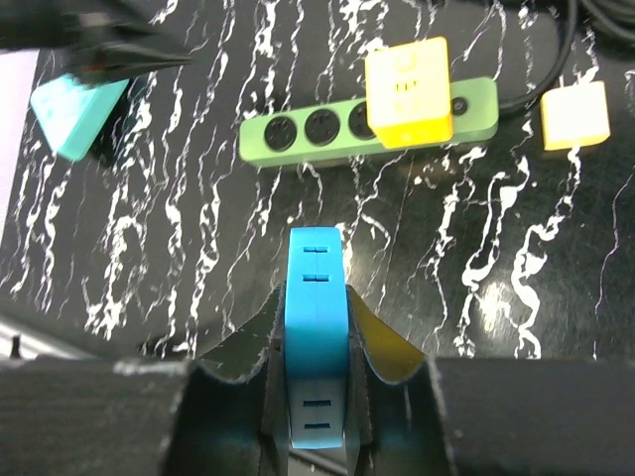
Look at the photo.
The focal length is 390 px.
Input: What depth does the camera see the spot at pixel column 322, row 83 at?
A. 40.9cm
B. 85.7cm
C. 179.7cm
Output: A.
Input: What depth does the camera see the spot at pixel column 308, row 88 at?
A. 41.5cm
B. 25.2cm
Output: A.
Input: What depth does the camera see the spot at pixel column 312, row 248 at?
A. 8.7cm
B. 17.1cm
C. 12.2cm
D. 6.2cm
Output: C.
